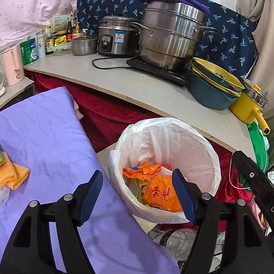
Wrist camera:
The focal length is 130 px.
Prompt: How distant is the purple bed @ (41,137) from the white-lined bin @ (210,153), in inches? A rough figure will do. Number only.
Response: 17

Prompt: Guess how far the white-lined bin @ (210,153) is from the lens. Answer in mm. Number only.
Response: 294

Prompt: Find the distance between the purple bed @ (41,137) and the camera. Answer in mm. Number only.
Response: 273

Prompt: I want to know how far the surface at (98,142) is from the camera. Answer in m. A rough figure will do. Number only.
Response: 0.76

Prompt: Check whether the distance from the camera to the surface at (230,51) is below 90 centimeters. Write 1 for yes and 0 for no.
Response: 1

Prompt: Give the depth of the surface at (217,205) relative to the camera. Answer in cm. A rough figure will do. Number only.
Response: 6

